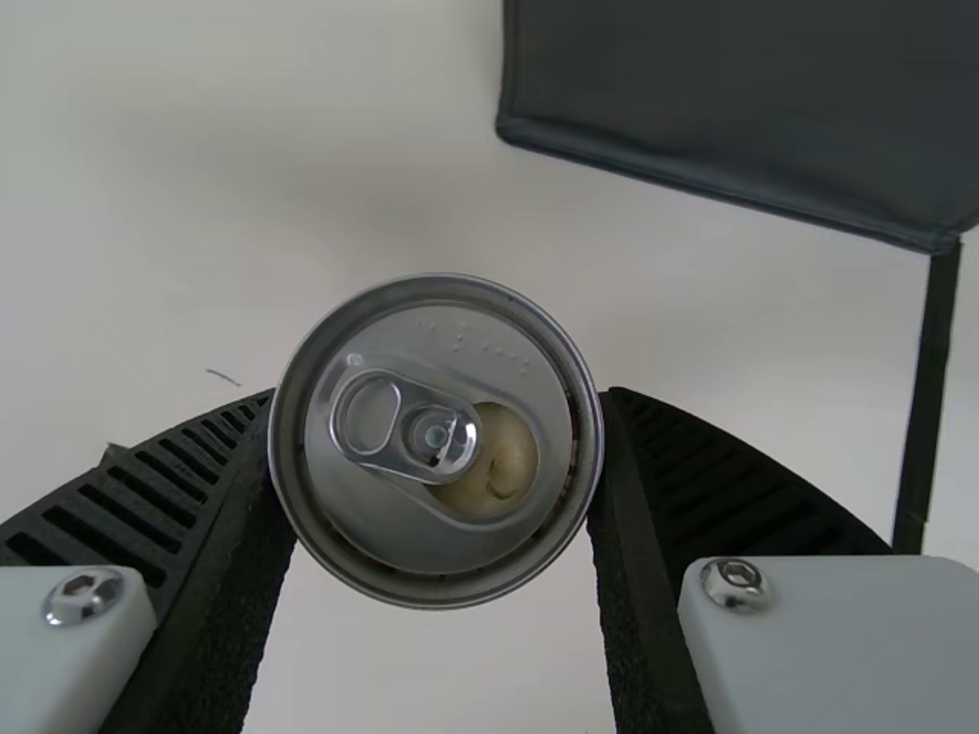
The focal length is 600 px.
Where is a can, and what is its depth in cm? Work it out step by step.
Position in the image: (514, 367)
Opposite edges: (363, 293), (512, 591)
Size in the image = √((512 - 363)² + (591 - 293)²) = 333 px
Real size ≈ 5.4 cm
Depth = focal length × real size / size in the image = 600 × 5.4 / 333 = 9.7 cm
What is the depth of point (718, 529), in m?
0.079
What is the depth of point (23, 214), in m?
0.382
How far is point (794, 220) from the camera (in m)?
0.383
